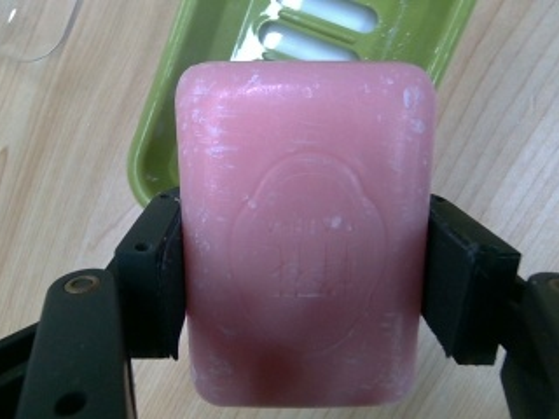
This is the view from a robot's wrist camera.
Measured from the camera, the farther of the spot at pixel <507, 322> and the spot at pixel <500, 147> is the spot at pixel <500, 147>.
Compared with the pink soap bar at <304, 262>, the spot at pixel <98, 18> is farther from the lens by 9.7 centimetres.
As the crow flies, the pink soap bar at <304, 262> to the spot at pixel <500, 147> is 13.4 centimetres.
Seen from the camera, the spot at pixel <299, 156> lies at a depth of 6.5 centimetres.
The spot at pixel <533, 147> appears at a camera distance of 16.3 centimetres.
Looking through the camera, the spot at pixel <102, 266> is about 17.8 centimetres away.
